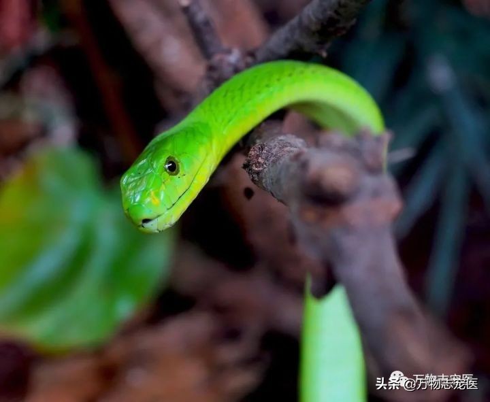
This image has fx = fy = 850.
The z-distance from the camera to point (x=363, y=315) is 28.0 cm.
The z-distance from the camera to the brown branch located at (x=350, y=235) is 29.3 cm.
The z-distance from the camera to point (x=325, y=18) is 40.6 cm.
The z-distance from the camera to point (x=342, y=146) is 31.7 cm.
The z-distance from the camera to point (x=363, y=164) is 30.4 cm.
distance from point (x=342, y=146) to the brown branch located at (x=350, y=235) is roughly 4.0 cm
